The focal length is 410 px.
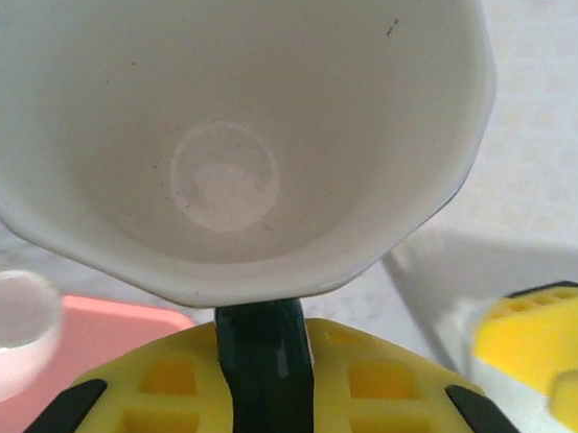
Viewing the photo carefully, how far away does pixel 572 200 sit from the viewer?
584 mm

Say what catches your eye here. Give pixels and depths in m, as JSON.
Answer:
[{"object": "handle", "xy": [261, 366], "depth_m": 0.067}, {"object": "mug", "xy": [222, 120], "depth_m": 0.129}]

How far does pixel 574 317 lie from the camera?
0.626ft

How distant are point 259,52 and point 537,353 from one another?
0.588ft

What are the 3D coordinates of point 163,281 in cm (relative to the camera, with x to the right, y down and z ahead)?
(-1.6, 0.8, 5.3)

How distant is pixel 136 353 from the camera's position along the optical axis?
0.073 metres

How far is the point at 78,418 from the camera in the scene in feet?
0.178

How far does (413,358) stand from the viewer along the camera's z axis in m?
0.073

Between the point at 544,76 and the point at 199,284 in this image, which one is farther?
the point at 544,76

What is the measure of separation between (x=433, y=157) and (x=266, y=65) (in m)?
0.061

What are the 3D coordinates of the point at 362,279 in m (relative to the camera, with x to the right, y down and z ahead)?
(0.115, 0.099, 0.655)

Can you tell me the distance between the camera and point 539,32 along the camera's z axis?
578mm

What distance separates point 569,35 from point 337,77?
614mm

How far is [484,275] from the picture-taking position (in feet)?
2.227

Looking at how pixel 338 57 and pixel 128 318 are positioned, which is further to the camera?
pixel 128 318

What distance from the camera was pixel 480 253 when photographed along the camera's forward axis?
2.225 feet

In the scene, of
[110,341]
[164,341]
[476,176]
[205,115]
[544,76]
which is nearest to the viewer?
[164,341]

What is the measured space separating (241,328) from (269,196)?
68 mm
